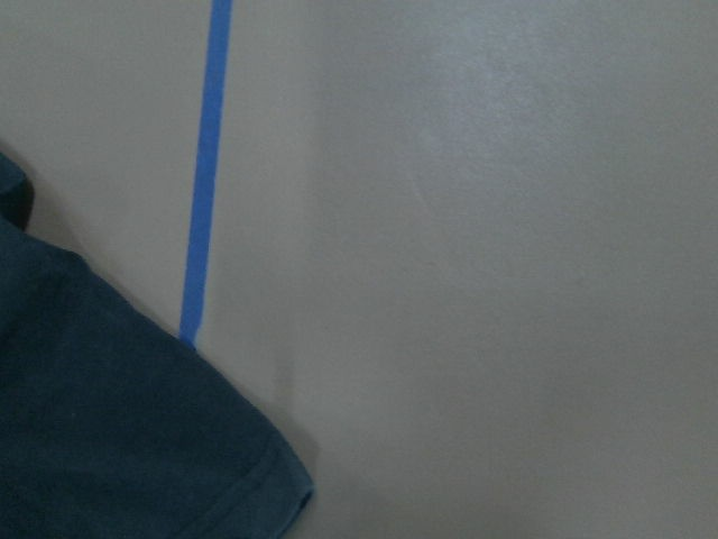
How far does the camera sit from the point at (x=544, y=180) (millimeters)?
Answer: around 208 millimeters
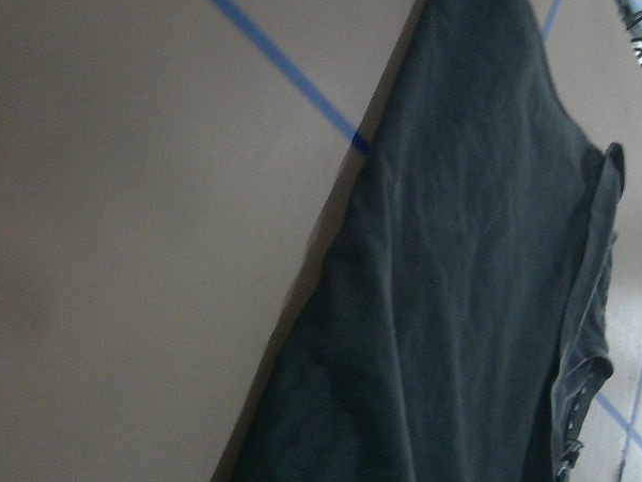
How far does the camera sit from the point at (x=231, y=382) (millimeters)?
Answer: around 245 millimeters
